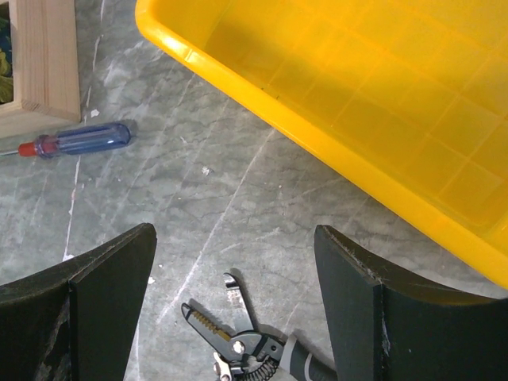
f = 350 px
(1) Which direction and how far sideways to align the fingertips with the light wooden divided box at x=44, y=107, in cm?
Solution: Left 14 centimetres.
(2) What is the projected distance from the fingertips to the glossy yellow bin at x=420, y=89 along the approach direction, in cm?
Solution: About 10 centimetres.
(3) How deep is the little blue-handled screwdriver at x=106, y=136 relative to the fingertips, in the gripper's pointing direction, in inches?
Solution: About 5 inches.
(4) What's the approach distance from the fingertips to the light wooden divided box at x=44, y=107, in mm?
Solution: About 125 millimetres.
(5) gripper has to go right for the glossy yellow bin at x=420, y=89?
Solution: Yes.
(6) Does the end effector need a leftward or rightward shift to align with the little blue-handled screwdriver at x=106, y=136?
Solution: Left.
